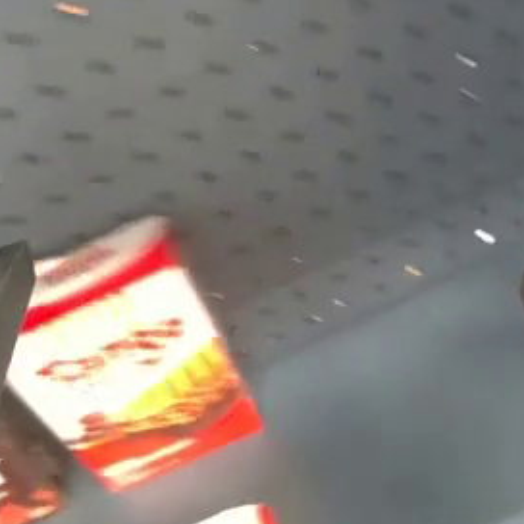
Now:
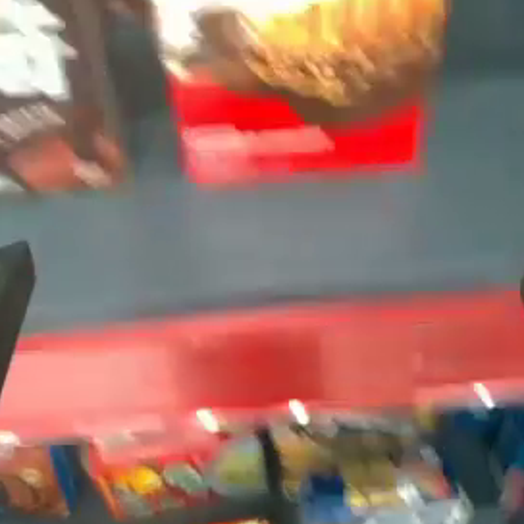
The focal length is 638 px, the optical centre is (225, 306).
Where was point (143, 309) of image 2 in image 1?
out of view
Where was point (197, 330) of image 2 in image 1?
out of view
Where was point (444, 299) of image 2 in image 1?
out of view
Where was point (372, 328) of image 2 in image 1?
out of view
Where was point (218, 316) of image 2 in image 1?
out of view
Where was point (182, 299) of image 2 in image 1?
out of view
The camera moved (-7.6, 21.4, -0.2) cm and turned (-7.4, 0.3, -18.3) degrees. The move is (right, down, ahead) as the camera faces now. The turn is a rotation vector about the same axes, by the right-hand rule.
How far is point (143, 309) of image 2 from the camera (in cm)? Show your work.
In image 1: out of view, so can't triangulate
Estimated depth ≈ 22.3 cm
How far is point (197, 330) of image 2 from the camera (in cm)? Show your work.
In image 1: out of view, so can't triangulate
Estimated depth ≈ 22.1 cm
